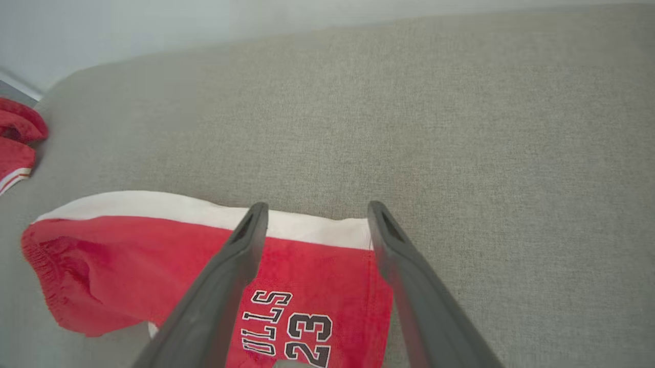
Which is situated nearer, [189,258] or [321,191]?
[189,258]

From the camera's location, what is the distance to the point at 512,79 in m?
0.23

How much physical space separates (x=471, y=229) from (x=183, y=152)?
29.5 cm

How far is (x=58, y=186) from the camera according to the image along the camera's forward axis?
0.32 metres

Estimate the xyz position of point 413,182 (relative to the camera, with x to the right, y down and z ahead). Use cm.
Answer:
(7.4, 0.0, 21.2)

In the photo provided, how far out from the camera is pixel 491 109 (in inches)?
8.83

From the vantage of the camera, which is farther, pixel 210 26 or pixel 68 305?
pixel 210 26

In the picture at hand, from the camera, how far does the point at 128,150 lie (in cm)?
30.4

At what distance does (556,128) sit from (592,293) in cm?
13.1

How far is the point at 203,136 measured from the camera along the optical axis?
11.15 inches

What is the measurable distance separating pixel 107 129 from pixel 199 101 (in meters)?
0.15

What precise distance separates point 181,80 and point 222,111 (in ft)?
0.36

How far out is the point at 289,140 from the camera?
255 millimetres

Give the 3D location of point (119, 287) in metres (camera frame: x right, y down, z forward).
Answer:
(-0.158, 0.080, 0.185)

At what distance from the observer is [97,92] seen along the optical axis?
391 mm

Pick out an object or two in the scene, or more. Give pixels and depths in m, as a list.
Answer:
- garment (128, 256): 0.187 m

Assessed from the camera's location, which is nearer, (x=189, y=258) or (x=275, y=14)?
(x=189, y=258)

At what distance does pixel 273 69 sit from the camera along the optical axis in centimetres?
31.1
